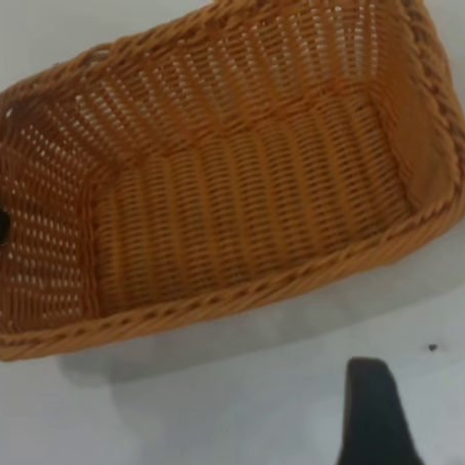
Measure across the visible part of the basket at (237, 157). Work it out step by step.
True size ~ 26.2 cm
Edge pixels: (12, 222), (452, 90)
Size in pixels = sqrt((452 - 12)**2 + (222 - 90)**2) = 459 px
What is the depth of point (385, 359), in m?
0.362
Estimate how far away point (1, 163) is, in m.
0.380
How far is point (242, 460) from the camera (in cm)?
36.7
